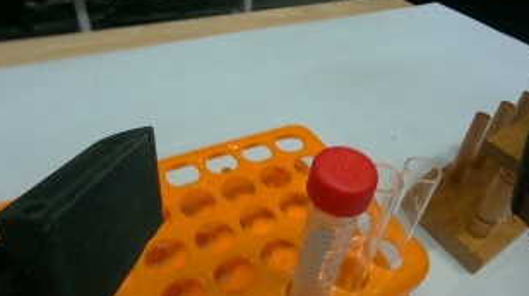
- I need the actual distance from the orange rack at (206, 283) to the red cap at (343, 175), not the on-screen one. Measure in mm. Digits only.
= 86
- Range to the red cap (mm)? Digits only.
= 110
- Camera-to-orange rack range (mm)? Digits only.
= 155
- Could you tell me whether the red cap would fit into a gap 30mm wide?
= yes
